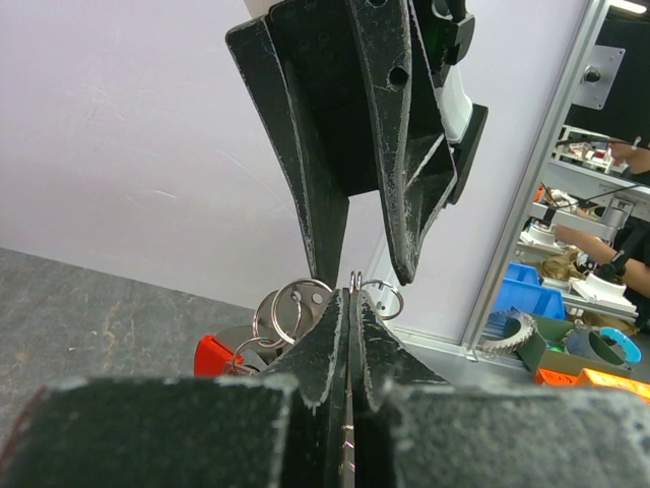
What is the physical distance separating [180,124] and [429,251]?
52.2 cm

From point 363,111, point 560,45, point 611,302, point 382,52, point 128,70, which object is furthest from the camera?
point 611,302

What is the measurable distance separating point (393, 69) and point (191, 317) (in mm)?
694

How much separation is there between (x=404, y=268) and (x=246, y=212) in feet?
2.339

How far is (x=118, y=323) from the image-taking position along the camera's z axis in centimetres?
72.3

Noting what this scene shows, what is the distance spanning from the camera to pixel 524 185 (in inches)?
30.70

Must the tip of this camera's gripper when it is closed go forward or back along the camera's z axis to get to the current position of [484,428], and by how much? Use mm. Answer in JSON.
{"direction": "back", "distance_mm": 119}

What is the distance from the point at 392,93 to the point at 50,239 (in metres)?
0.939

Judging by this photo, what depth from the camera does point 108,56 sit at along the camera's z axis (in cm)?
79.5

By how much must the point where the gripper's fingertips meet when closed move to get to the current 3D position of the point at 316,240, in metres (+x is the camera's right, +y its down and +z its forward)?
(-0.012, -0.020, 0.034)

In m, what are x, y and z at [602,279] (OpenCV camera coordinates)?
(0.872, 0.110, 1.307)

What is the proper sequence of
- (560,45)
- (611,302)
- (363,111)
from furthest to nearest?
(611,302)
(560,45)
(363,111)

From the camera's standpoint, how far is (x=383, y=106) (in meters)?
0.173

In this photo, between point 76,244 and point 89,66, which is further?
point 76,244

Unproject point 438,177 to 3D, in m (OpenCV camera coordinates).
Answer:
(0.057, -0.033, 0.214)

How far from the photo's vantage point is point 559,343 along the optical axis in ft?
3.157

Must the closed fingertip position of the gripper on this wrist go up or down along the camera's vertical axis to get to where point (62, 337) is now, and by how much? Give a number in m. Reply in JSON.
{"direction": "down", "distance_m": 0.117}

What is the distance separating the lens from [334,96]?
0.209 meters

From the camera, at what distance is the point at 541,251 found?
164.9 centimetres

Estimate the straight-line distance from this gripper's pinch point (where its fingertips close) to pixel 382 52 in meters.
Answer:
0.098

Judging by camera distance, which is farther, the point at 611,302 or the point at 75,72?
the point at 611,302

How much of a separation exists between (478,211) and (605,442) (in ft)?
2.731

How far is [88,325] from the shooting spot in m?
0.704

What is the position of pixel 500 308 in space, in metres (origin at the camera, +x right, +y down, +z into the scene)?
(0.405, 0.149, 0.983)

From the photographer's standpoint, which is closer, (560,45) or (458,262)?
(560,45)

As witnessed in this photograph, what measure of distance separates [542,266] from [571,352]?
2.326 feet

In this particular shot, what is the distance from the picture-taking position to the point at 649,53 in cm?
76.1
